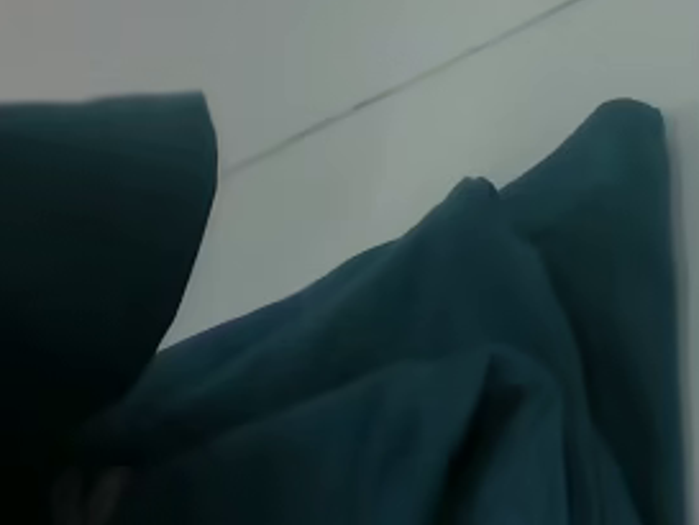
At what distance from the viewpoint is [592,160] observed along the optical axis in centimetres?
37.3

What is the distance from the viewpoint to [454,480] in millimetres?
324

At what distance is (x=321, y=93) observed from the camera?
1.673 feet

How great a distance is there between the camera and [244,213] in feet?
1.67

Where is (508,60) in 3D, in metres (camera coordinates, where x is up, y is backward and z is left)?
(0.058, -0.438, -0.045)

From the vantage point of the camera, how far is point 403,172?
0.45 meters

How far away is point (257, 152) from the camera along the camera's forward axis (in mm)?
522

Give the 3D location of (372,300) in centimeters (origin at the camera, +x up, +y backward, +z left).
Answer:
(-0.9, -37.2, -0.6)

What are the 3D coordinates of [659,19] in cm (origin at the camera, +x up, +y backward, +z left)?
(6.3, -39.6, -8.0)

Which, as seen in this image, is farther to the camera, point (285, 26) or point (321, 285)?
point (285, 26)

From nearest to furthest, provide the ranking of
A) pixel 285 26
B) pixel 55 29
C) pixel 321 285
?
pixel 321 285 → pixel 285 26 → pixel 55 29

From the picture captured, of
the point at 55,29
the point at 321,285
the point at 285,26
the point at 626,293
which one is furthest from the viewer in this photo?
the point at 55,29

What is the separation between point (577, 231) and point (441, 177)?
0.08m

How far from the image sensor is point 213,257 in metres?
0.51

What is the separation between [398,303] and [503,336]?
1.24 inches

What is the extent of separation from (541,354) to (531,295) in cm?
1.7

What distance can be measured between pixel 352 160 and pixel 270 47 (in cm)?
9.4

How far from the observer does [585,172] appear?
0.37 meters

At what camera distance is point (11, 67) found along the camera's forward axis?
73.3cm

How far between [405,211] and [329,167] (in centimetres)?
5.1

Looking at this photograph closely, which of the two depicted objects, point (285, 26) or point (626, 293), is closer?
point (626, 293)

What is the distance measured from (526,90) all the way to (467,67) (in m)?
0.03

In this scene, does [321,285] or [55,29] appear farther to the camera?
[55,29]
